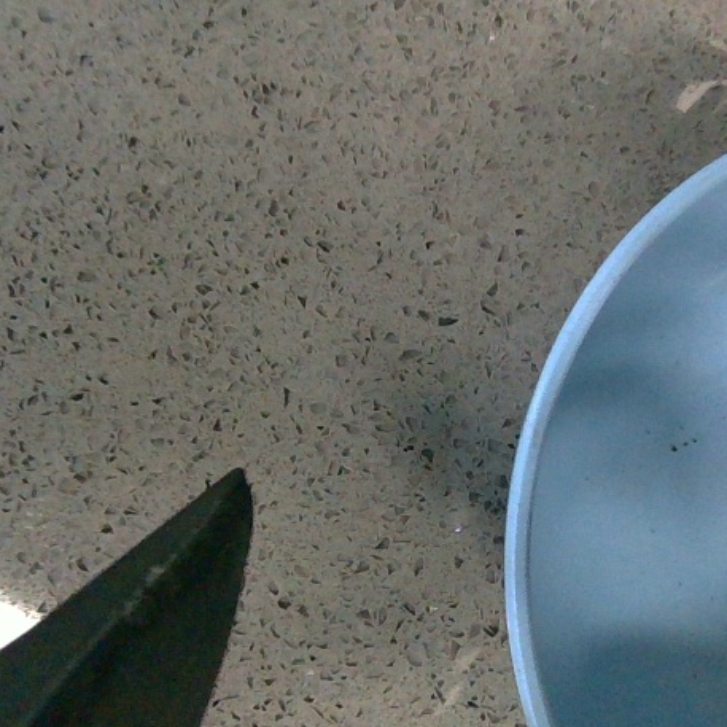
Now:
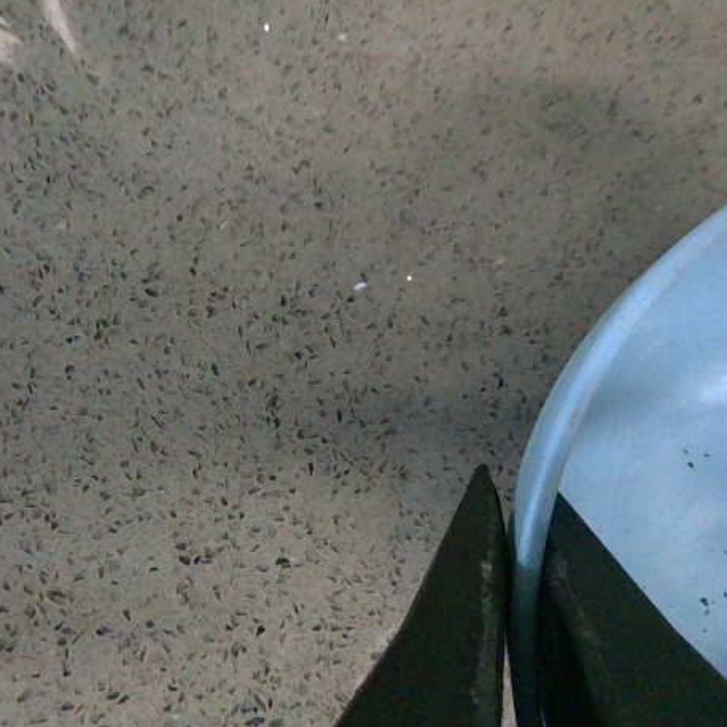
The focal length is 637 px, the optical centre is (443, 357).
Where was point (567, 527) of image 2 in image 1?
on the gripper
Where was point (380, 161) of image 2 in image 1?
out of view
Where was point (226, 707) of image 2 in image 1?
out of view
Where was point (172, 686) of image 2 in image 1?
out of view
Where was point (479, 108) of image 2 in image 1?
out of view
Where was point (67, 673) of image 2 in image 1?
out of view
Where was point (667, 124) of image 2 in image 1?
out of view
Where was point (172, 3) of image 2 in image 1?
out of view
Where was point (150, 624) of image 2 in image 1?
out of view
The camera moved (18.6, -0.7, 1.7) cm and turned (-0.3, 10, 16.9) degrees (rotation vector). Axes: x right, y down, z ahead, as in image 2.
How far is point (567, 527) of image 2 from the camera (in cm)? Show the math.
Match in image 1: it moves with the camera, so can't triangulate
Depth ≈ 8.3 cm
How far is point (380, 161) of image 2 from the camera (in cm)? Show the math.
Match in image 1: out of view, so can't triangulate
Depth ≈ 16.8 cm
